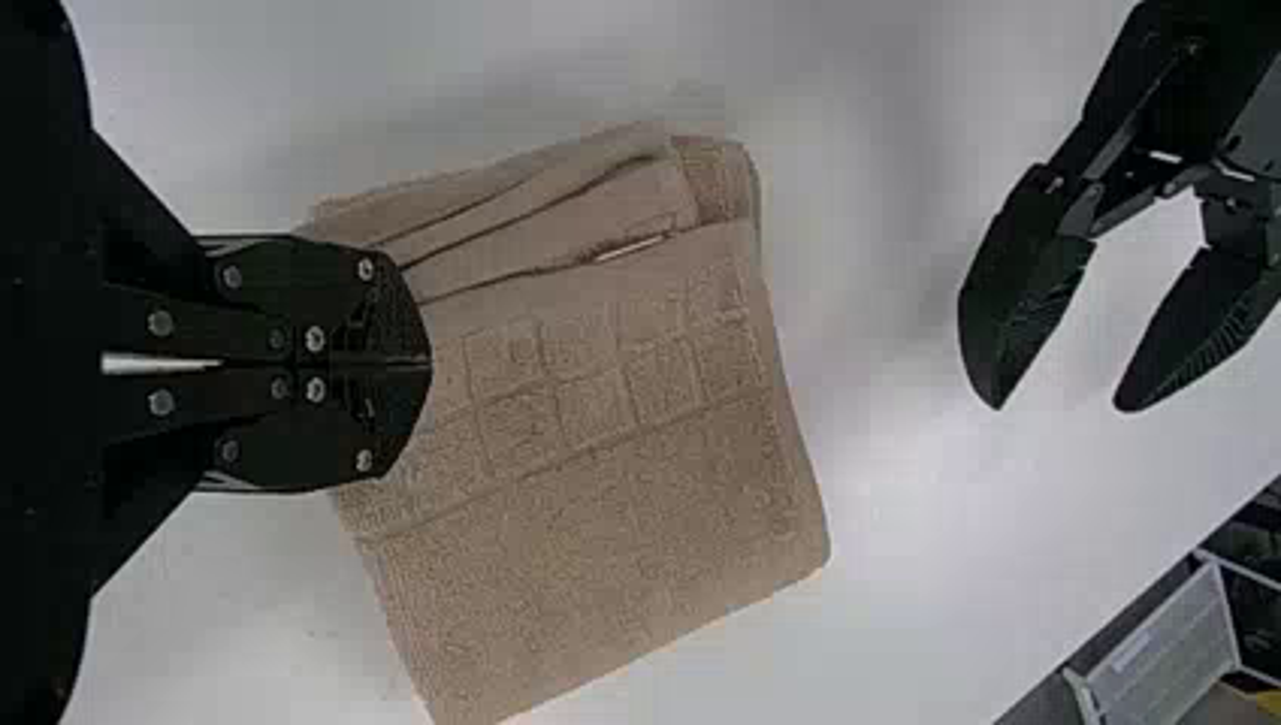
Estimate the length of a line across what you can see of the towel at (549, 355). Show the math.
Actual span ~ 20.4 cm
Edge pixels: (501, 164), (627, 662)
Span in pixels = sqrt((627 - 501)**2 + (662 - 164)**2) = 514 px
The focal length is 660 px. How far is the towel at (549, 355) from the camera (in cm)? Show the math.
Depth = focal length * actual span / span in pixels = 660 * 20.4 / 514 = 26.2 cm
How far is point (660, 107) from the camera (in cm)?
27.7
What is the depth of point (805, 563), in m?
0.294
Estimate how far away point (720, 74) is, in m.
0.285
